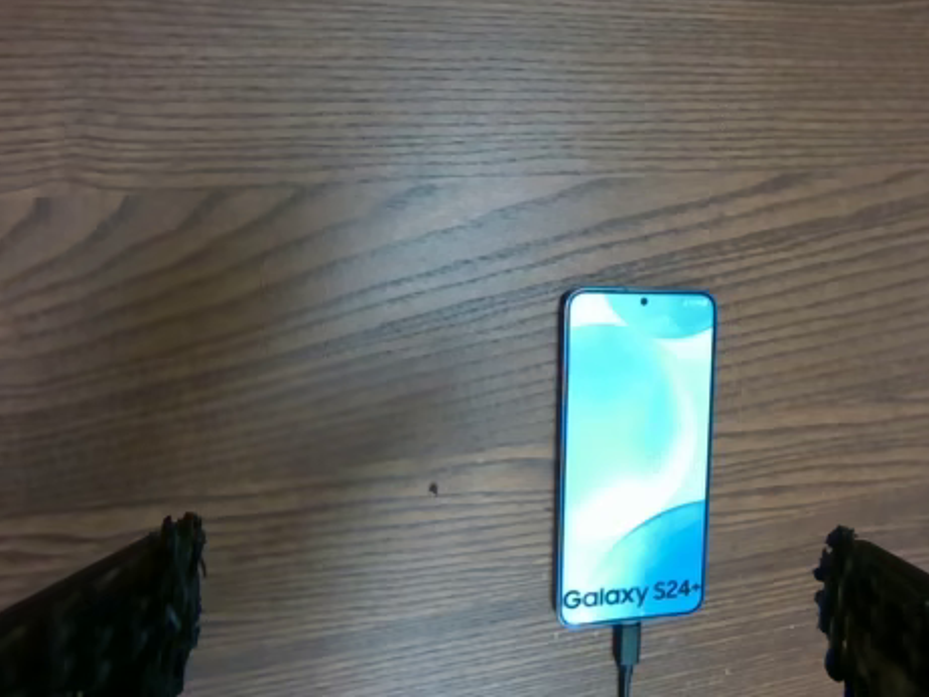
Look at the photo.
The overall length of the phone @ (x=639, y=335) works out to 6.2 in.
